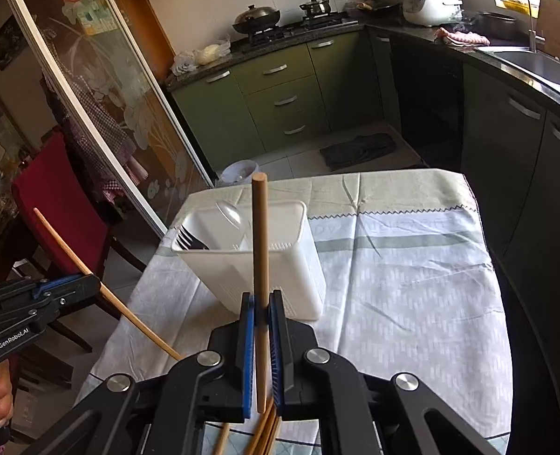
Prompt: What's the z-distance of the basket seen at 291,268 from the camera?
[A] 26.7 centimetres
[B] 12.5 centimetres
[C] 57.3 centimetres
Response: A

Prompt: Depth to the spot at 418,271, please.
[A] 8.1 centimetres
[B] 17.1 centimetres
[C] 35.9 centimetres
Response: C

Prompt: Looking at this photo, what's the depth of the fork seen at 189,241?
[A] 32.0 centimetres
[B] 56.0 centimetres
Response: A

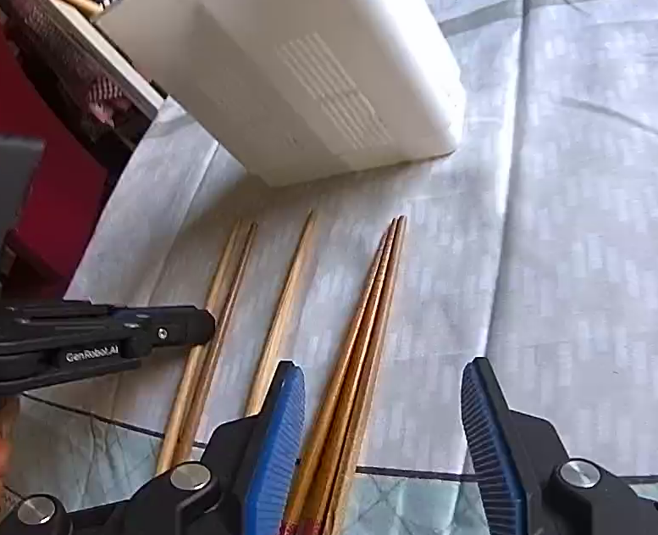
Prompt: What's the z-distance of the white slotted holder seen at 296,32 from the camera?
[A] 4.5 centimetres
[B] 21.0 centimetres
[C] 12.6 centimetres
[D] 7.5 centimetres
Response: B

Prompt: Depth to the spot at 371,157, please.
[A] 16.7 centimetres
[B] 46.2 centimetres
[C] 27.8 centimetres
[D] 10.1 centimetres
Response: C

Prompt: Looking at this photo, what's the depth of the spot at 587,178?
[A] 20.9 centimetres
[B] 40.3 centimetres
Response: A

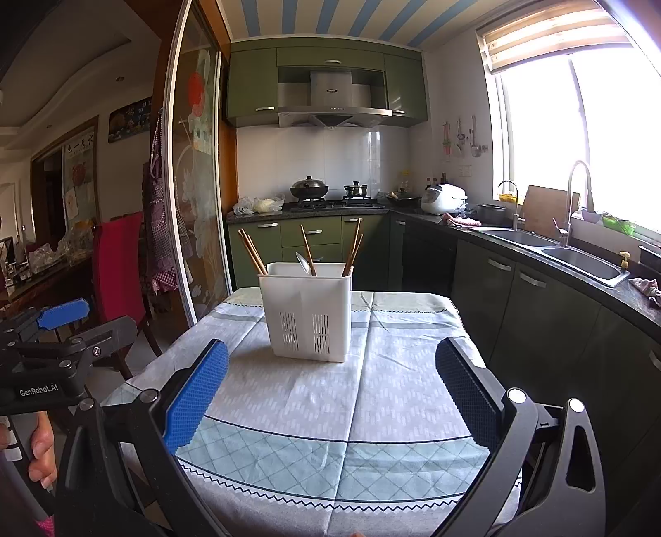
Prompt: What's the z-distance of the white slotted utensil holder seen at 308,310 from the camera?
[A] 13.4 centimetres
[B] 64.9 centimetres
[C] 38.3 centimetres
[D] 22.6 centimetres
Response: C

Prompt: Depth to the spot at 510,215, please.
[A] 126.0 centimetres
[B] 39.6 centimetres
[C] 70.6 centimetres
Response: A

Prompt: Looking at this photo, what's the depth of the spot at 151,341?
[A] 57.1 centimetres
[B] 177.4 centimetres
[C] 121.6 centimetres
[D] 83.3 centimetres
Response: C

